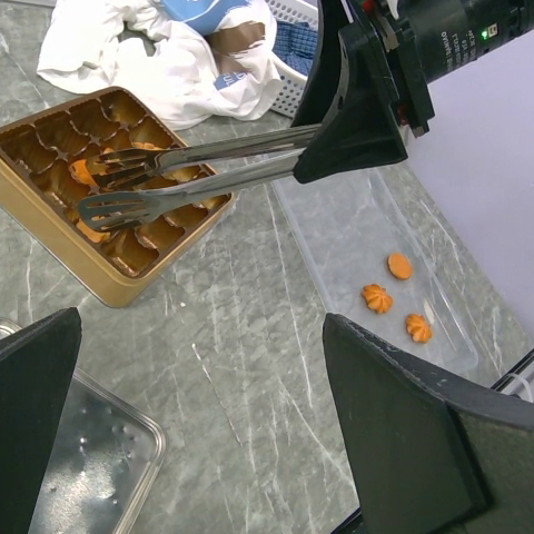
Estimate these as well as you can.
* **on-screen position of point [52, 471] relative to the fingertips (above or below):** below
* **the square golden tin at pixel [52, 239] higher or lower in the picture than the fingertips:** higher
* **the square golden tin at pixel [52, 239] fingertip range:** 0.29 metres
